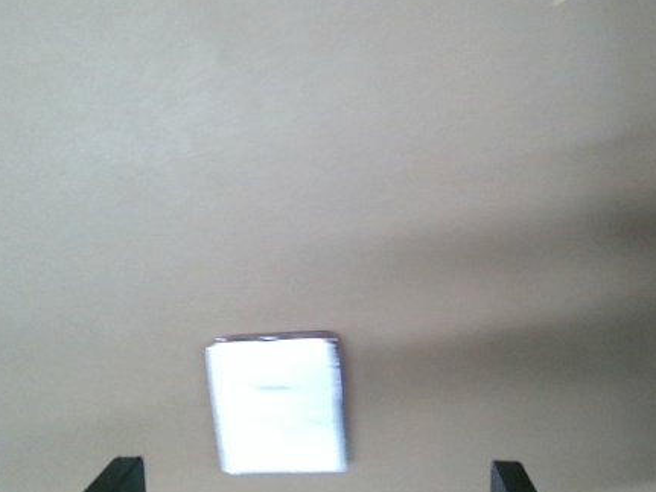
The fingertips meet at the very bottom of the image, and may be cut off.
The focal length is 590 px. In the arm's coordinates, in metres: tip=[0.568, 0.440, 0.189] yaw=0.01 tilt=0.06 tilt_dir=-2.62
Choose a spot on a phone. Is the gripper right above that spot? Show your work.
Phone: pixel (274, 381)
Where the gripper would land: (356, 315)
Offset right in the picture ≈ -0.050 m
Offset up in the picture ≈ -0.040 m
Picture right, in the arm's axes = (cos(yaw), sin(yaw)) = (cos(0.01), sin(0.01)) = (1.000, 0.010)
Picture up, in the arm's axes = (-sin(yaw), cos(yaw)) = (-0.010, 1.000)
Move = offset right × picture right + offset up × picture up = -0.050 × (1.000, 0.010) + (-0.040) × (-0.010, 1.000) = (-0.050, -0.041) m
Target = tip + move = (0.568, 0.440) + (-0.050, -0.041) = (0.518, 0.399) m
Length of the move = √((-0.050)² + (-0.041)²) = 0.065 m
Lined up (within 0.02 m)? 0.065 ≥ 0.02, so no
